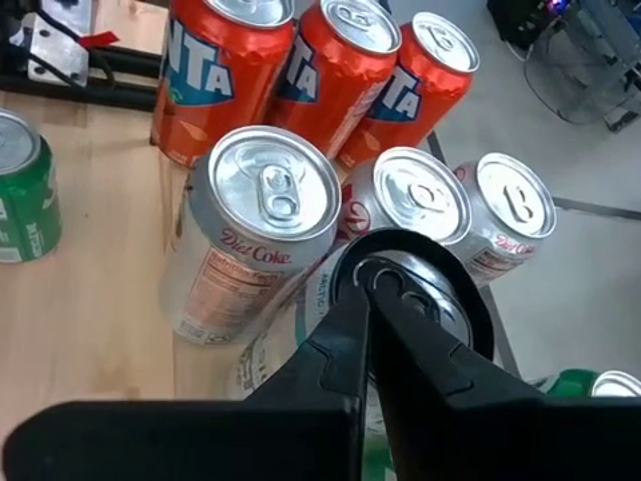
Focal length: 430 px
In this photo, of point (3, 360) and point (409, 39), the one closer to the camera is point (409, 39).
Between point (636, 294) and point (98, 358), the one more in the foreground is point (98, 358).
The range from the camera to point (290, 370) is 0.07 metres.
